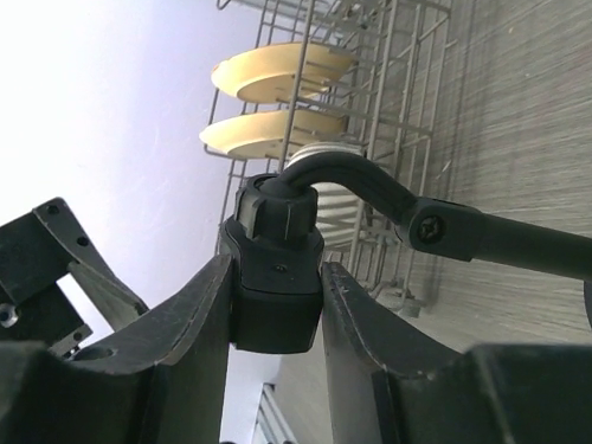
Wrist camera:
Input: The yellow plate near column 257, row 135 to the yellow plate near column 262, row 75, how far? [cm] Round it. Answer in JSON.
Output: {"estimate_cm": 8}
